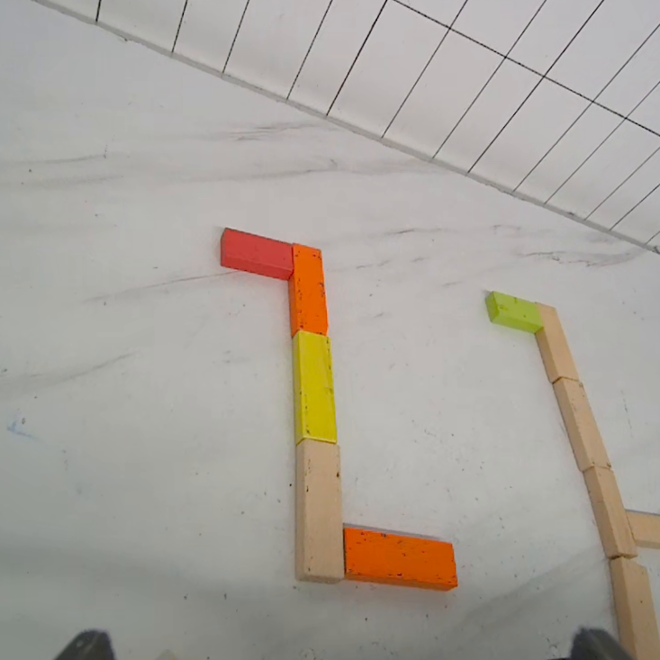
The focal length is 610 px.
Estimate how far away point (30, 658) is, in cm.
30.7
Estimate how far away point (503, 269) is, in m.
0.692
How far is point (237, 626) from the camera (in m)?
0.361
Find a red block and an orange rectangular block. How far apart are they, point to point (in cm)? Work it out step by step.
Red block: at (247, 252), depth ≈ 50.2 cm
Orange rectangular block: at (384, 556), depth ≈ 41.7 cm
Difference across the image ≈ 22.8 cm
Depth difference = 50.2 - 41.7 = 8.5 cm
Distance = √(difference across the image² + depth difference²) = √(22.8² + 8.5²) = 24.3 cm
